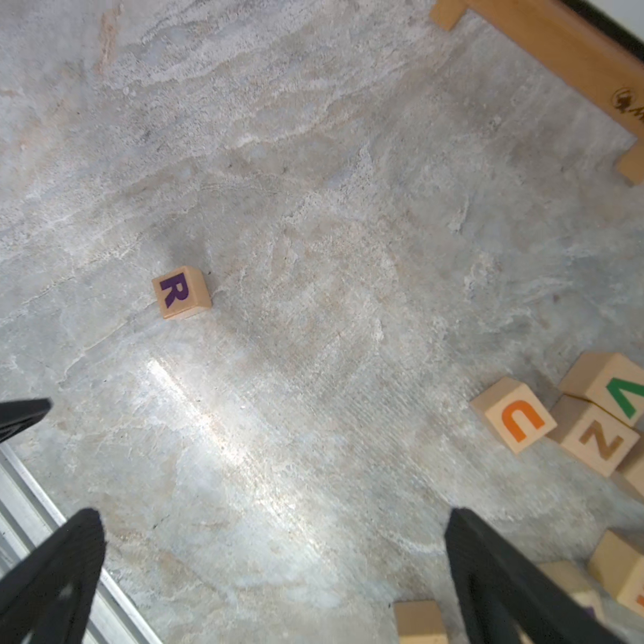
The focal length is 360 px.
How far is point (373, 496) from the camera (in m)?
0.262
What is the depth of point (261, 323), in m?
0.279
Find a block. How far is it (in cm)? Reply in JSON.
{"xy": [505, 405], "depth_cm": 21.9}
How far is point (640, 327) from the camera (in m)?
0.232
